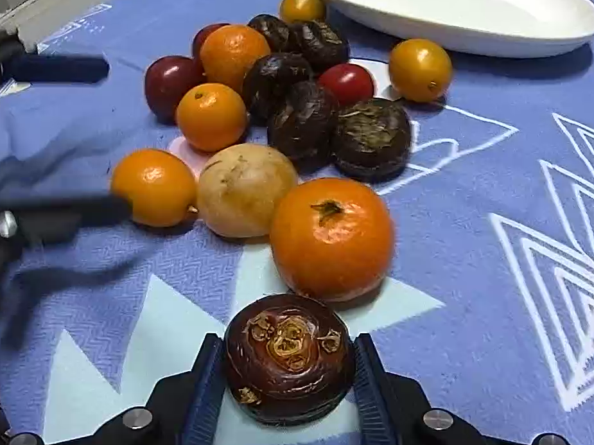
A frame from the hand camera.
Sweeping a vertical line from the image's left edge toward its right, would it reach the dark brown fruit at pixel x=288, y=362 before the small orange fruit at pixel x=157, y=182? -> no
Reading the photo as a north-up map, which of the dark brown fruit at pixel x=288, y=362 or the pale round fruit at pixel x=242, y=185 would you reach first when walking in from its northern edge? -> the pale round fruit
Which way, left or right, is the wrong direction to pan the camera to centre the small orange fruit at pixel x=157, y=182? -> right
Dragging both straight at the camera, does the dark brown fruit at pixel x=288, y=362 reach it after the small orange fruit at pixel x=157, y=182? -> no
